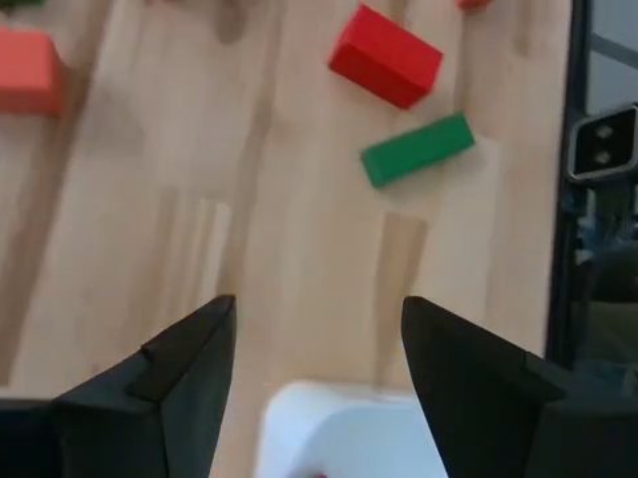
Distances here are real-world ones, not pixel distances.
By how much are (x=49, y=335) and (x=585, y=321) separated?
0.34m

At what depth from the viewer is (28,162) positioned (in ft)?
0.68

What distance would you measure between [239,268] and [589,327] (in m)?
0.27

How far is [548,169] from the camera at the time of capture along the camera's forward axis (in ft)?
1.06

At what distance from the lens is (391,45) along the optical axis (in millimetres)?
253

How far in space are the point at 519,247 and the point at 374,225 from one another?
0.361 feet

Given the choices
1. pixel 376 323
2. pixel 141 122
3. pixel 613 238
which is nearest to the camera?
pixel 141 122

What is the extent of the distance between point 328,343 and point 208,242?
91mm

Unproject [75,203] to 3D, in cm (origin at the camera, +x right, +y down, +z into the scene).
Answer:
(-12.6, -1.8, 21.3)

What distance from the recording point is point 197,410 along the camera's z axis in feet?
0.23

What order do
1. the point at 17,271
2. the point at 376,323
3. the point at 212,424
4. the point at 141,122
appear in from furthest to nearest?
the point at 376,323
the point at 141,122
the point at 17,271
the point at 212,424

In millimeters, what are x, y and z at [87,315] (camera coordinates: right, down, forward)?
(-118, 39, 209)

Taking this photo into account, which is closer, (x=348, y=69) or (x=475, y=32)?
(x=348, y=69)

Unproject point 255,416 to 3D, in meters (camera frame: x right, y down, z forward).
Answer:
(-0.035, 0.098, 0.234)

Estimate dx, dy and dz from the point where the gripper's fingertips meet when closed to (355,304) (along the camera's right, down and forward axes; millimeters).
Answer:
(19, 19, 151)

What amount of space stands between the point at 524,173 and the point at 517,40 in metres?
0.10

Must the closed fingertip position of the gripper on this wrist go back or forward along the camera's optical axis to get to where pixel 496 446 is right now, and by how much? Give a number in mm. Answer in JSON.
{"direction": "back", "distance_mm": 38}

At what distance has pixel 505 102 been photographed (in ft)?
1.04

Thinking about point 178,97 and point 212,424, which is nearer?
point 212,424

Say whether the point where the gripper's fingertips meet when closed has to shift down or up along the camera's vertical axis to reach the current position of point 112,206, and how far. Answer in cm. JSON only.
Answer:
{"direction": "up", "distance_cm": 3.7}

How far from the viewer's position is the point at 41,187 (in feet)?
0.68

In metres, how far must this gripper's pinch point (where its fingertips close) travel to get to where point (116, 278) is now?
0.15

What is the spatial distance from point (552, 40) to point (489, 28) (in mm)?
57

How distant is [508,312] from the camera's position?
0.974 feet

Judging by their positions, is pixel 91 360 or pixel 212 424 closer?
pixel 212 424

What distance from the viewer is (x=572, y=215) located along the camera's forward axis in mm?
316

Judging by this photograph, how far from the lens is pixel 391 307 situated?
268mm
